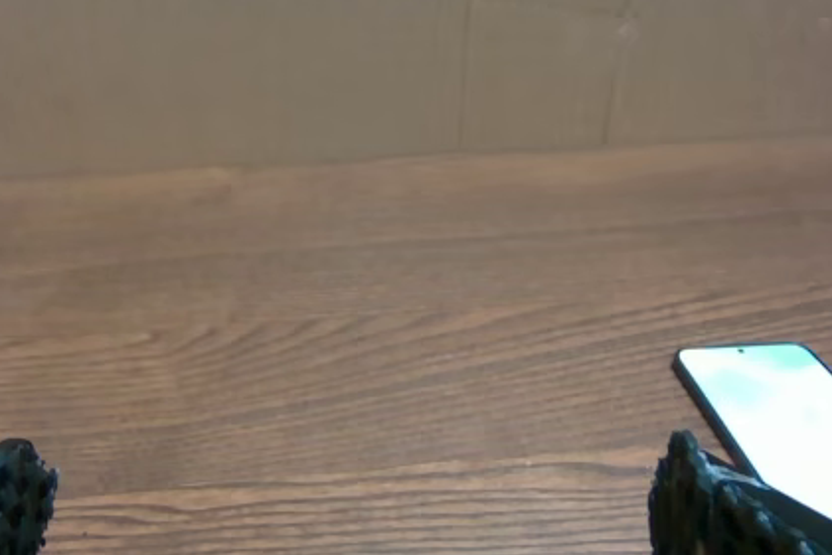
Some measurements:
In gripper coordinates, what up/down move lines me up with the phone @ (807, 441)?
Down 14.0 centimeters.

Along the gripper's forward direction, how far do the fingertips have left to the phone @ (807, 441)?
15.8 centimeters.

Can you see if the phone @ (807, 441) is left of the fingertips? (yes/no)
No.

